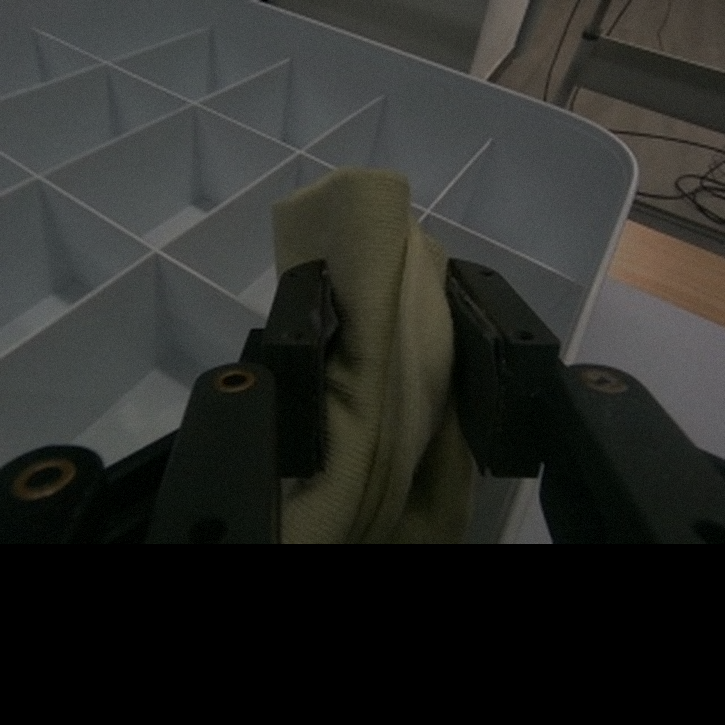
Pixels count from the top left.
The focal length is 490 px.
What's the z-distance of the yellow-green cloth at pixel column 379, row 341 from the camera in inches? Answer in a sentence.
That's 3.4in.
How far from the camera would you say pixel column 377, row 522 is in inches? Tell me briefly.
Maybe 3.3in.
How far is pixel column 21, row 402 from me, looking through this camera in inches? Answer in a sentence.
I'd estimate 5.4in.
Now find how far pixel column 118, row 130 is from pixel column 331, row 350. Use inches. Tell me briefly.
Around 9.3in.
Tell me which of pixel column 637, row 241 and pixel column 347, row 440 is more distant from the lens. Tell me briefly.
Pixel column 637, row 241, by depth.
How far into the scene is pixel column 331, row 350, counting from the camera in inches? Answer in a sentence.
It's 3.5in away.
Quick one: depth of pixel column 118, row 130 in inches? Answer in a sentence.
The depth is 10.4in.
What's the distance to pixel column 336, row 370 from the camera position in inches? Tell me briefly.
Estimated at 3.4in.
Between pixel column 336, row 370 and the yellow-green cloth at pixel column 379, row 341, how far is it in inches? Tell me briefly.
About 0.4in.
